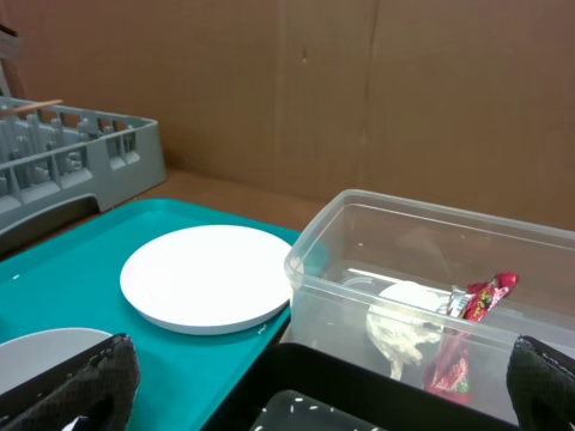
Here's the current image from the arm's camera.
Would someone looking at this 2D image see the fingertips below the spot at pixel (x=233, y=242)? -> Yep.
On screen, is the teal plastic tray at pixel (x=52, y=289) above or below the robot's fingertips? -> Above.
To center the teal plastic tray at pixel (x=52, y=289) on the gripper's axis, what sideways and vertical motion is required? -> 27.4 centimeters to the left, 16.0 centimeters down.
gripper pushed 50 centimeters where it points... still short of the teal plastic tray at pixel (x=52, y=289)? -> Nope.
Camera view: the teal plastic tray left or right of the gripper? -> Left.
